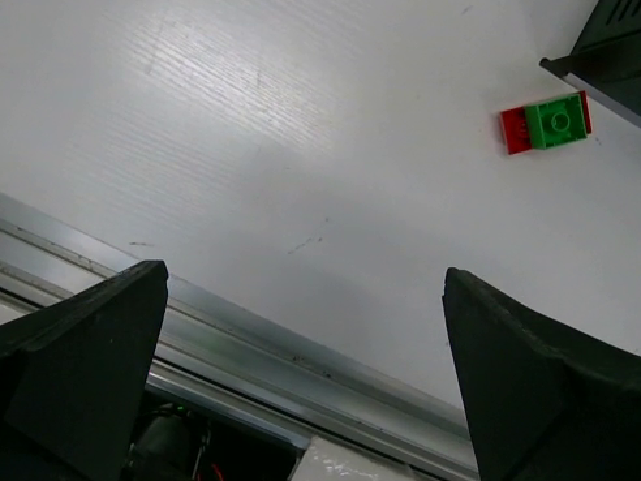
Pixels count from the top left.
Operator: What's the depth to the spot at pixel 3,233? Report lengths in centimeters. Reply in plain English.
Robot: From the lens, the spot at pixel 3,233 is about 37.5 centimeters away.
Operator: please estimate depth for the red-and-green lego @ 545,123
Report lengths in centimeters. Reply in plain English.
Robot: In camera coordinates, the red-and-green lego @ 545,123 has a depth of 35.0 centimeters.
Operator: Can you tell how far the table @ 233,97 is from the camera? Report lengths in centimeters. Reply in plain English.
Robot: In camera coordinates, the table @ 233,97 has a depth of 36.1 centimeters.
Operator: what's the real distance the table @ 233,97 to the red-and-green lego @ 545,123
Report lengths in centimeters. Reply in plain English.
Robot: The distance separating the table @ 233,97 and the red-and-green lego @ 545,123 is roughly 21.9 centimeters.
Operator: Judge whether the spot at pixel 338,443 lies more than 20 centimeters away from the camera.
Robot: Yes.
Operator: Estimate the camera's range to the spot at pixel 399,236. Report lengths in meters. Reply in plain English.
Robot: The range from the camera to the spot at pixel 399,236 is 0.389 meters.
